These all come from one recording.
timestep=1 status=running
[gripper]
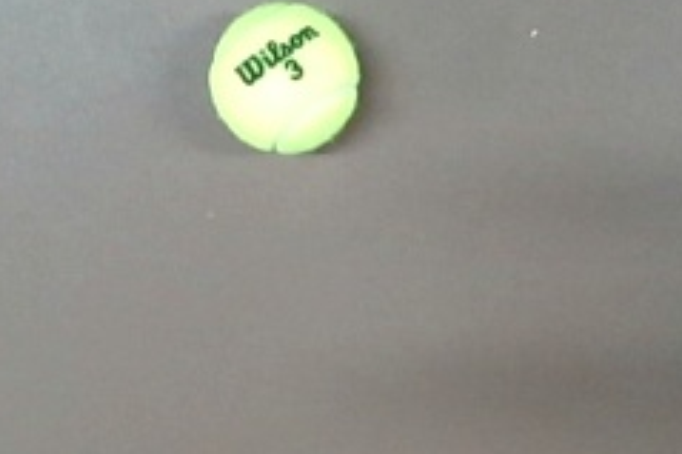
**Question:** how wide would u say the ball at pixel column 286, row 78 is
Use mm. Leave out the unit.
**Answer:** 69

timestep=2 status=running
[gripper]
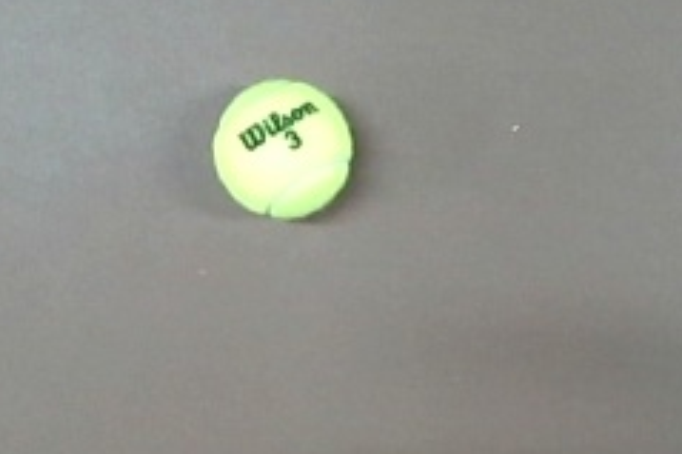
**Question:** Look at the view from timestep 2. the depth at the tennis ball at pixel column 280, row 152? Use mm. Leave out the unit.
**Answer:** 527

